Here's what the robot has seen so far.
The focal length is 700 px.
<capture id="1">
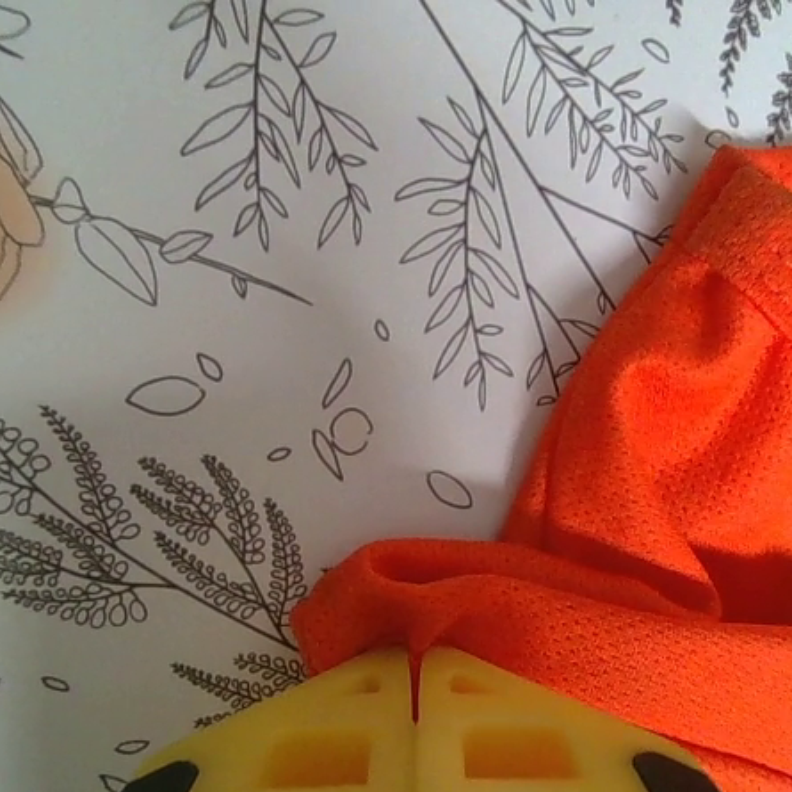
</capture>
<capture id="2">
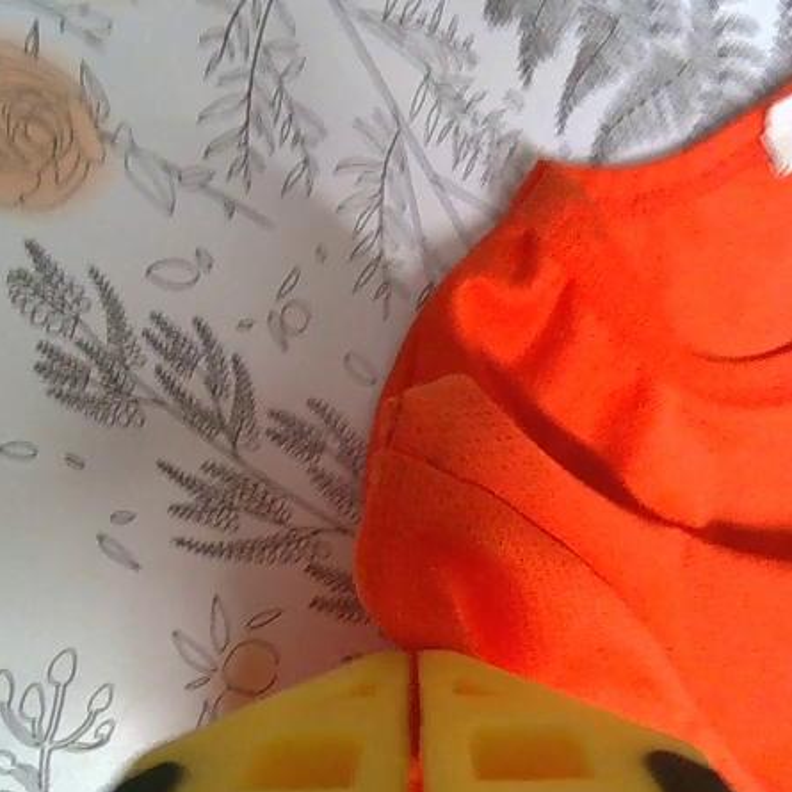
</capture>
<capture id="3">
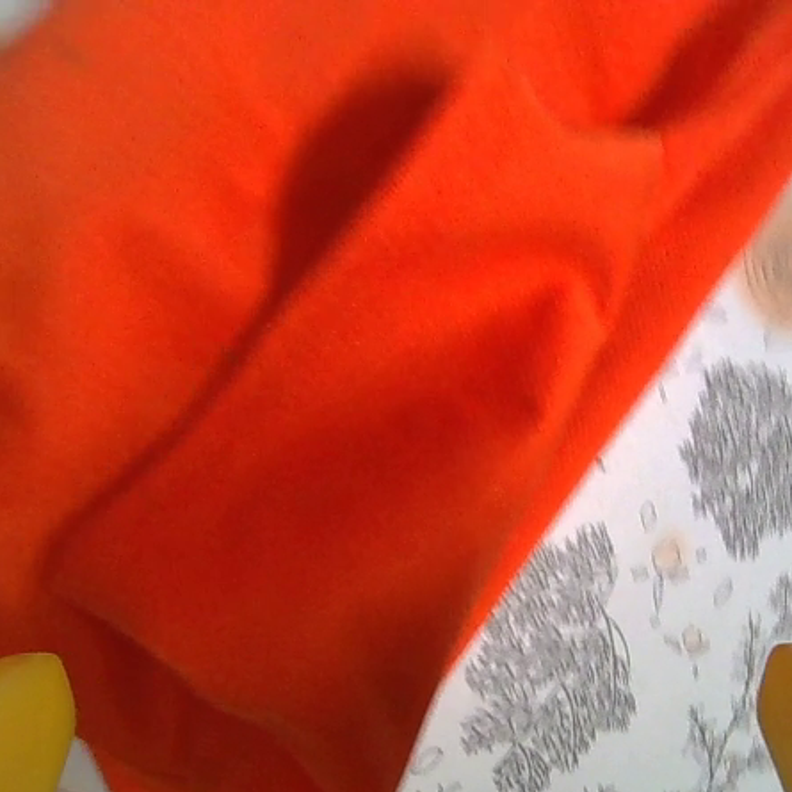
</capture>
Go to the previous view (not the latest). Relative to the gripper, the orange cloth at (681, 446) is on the right.
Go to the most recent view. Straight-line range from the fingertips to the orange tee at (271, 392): 7 centimeters.
